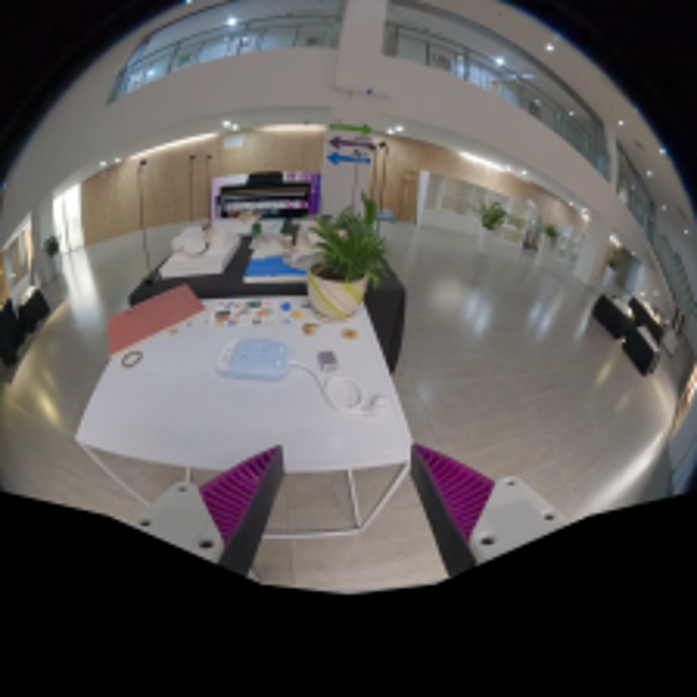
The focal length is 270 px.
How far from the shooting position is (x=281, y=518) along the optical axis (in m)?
1.02

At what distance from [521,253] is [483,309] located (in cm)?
450.4

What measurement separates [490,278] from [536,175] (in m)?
3.10

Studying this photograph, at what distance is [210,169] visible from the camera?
418.4 cm

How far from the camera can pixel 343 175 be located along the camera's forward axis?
3.18 metres

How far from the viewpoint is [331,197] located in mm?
3373

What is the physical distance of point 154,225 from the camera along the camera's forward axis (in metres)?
4.57

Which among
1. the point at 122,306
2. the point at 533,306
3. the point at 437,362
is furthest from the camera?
the point at 533,306

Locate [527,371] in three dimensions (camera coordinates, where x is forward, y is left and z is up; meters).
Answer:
(1.994, -1.554, -0.212)

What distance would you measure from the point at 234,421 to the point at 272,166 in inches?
222.44

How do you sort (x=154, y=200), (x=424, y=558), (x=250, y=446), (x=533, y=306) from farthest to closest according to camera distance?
(x=154, y=200)
(x=533, y=306)
(x=424, y=558)
(x=250, y=446)

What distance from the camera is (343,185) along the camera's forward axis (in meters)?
3.27

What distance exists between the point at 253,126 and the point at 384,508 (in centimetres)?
567.9

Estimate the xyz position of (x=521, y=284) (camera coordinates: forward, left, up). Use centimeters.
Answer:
(369.7, -280.1, 102.0)

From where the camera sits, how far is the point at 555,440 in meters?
1.42

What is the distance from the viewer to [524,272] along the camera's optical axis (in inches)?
171.02

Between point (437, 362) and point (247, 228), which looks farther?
point (437, 362)

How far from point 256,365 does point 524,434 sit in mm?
1728

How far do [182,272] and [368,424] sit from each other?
109.5 cm

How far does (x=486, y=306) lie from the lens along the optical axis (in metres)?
2.86

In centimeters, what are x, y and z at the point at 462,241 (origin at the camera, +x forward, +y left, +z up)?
(518.3, -243.2, 228.5)

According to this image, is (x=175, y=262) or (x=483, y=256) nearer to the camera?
(x=175, y=262)

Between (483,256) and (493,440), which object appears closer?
(493,440)
